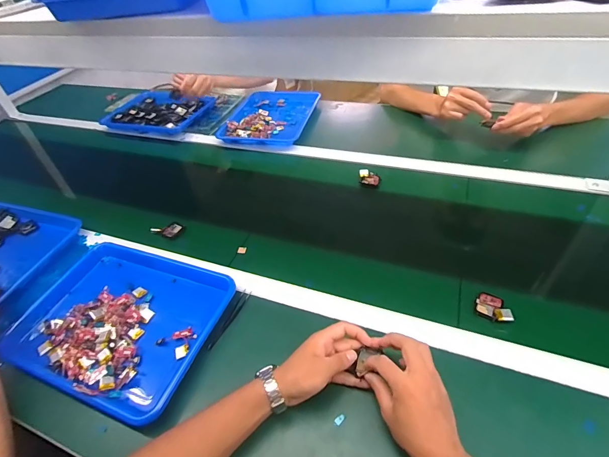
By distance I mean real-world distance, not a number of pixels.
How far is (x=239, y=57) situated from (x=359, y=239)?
56.0cm

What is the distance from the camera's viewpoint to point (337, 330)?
0.46 m

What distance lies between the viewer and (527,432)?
0.42 metres

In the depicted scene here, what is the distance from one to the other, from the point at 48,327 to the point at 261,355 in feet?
1.15

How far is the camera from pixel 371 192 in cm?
79.6

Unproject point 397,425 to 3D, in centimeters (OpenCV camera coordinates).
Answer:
(10.3, 21.9, 38.3)

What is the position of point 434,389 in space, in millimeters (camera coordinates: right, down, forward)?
(145, 179, 385)

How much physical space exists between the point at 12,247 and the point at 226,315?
543 millimetres

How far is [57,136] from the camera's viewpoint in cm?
142.9

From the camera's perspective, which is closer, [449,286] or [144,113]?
[449,286]

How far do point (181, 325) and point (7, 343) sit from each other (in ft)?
0.92

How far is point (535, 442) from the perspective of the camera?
416 mm

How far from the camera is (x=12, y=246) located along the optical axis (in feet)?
2.42

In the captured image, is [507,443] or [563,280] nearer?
[507,443]

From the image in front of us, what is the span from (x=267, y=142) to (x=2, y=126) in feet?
3.49

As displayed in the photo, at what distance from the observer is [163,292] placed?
0.60 metres

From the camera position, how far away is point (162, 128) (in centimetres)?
101.8

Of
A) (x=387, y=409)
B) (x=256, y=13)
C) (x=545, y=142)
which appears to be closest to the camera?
(x=256, y=13)

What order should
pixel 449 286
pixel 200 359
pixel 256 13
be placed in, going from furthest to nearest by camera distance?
pixel 449 286
pixel 200 359
pixel 256 13

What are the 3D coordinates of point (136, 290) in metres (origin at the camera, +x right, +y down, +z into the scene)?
(-0.298, 0.110, 0.602)

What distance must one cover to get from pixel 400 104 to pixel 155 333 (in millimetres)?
857

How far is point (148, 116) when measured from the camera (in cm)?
105.4

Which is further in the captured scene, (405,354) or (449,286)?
(449,286)
